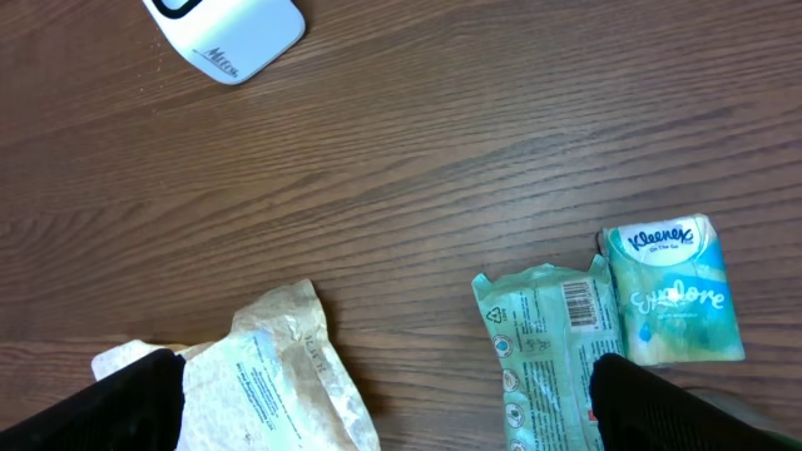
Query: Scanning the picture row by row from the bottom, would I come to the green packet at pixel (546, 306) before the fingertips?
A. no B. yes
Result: A
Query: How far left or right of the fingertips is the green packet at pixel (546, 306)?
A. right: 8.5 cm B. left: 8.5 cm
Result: A
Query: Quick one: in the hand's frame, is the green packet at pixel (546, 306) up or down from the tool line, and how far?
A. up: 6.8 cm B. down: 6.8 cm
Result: B
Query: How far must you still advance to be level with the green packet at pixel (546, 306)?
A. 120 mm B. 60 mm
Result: A
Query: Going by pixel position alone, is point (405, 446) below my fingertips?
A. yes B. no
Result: A
